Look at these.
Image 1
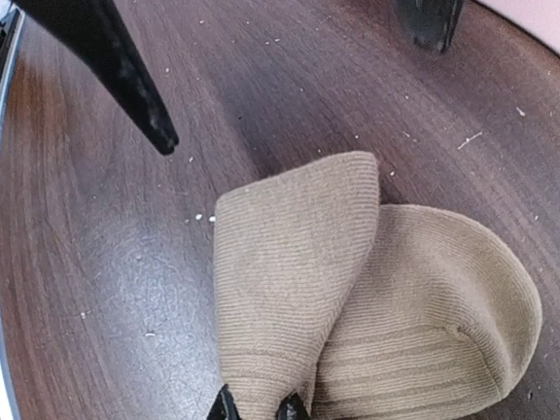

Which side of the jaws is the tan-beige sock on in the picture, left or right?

right

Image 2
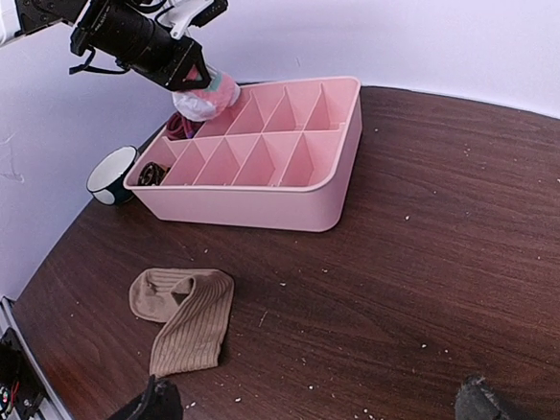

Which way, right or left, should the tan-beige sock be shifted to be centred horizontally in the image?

right

